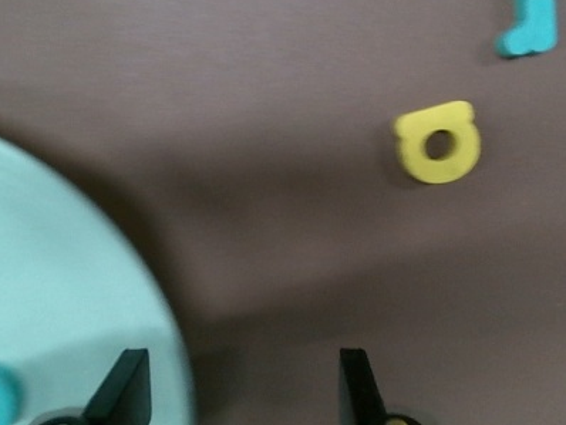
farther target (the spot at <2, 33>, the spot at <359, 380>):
the spot at <2, 33>
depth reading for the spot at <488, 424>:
20.8 centimetres
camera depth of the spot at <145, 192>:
18.2 centimetres
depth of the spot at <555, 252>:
19.4 centimetres
